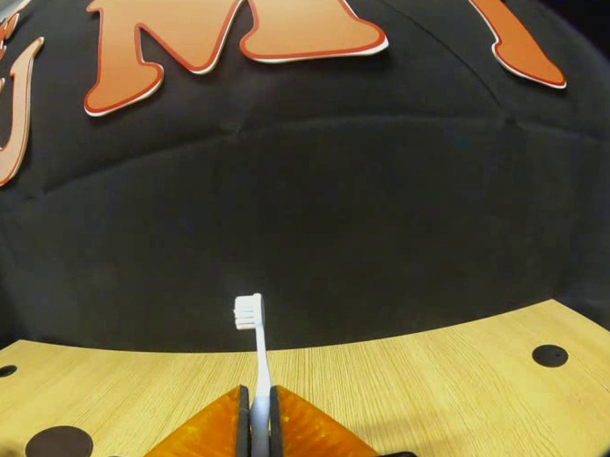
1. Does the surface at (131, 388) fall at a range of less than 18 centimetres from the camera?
no
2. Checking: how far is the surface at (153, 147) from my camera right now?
29.7 centimetres
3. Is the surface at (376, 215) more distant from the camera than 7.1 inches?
yes
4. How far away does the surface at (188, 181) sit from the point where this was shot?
31.1 centimetres
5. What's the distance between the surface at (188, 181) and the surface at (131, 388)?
32.3 centimetres
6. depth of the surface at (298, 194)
31.5 centimetres
